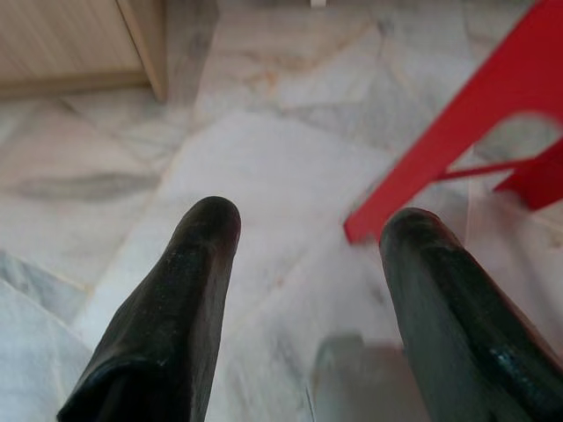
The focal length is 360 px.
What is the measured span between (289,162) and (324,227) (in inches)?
5.78

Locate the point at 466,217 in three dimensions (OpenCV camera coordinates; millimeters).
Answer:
(323, 8, 622)

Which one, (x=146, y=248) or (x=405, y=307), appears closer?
(x=405, y=307)

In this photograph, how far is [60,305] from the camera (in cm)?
54.2

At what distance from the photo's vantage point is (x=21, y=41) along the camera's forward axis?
552 millimetres

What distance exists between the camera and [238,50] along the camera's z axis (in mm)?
795

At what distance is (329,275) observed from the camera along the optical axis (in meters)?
0.57

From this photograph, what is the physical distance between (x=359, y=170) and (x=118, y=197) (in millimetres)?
441

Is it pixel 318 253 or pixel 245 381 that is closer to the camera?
pixel 245 381

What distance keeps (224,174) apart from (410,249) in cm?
59.0

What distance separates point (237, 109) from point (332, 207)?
0.29 m

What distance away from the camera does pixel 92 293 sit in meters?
0.55

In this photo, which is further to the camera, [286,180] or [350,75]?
[350,75]

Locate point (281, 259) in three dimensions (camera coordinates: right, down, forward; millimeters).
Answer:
(-4, 76, 577)

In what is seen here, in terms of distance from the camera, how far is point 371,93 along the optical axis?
0.76 m

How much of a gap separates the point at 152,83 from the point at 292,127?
286 millimetres

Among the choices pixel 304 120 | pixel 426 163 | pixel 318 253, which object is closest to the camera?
pixel 426 163

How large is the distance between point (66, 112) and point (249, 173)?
17.17 inches

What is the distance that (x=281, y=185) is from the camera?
642mm

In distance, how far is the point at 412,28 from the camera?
2.756 ft

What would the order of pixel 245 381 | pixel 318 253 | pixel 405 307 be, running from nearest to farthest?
pixel 405 307, pixel 245 381, pixel 318 253

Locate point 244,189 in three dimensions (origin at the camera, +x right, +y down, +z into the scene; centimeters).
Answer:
(-7.1, -4.2, 63.6)

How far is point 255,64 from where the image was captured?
779 mm
